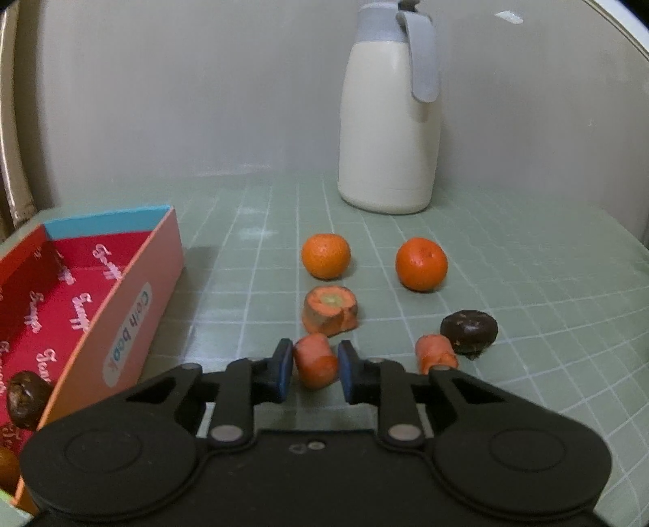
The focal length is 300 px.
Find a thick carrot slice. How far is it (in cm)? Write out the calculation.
Position in the image: (331, 309)
Endpoints: (302, 311), (357, 311)
Apparent size = 357 - 302 = 55 px
Actual size ≈ 3.3 cm
Depth = focal length × actual size / apparent size = 300 × 3.3 / 55 = 18.0 cm
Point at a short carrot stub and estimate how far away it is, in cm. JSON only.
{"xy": [315, 365], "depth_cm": 14.1}
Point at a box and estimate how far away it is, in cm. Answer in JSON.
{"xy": [134, 308], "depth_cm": 14.7}
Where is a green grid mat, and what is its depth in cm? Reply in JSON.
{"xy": [526, 283], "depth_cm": 23.2}
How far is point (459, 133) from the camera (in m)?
0.424
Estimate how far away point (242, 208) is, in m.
0.360
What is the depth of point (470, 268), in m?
0.253
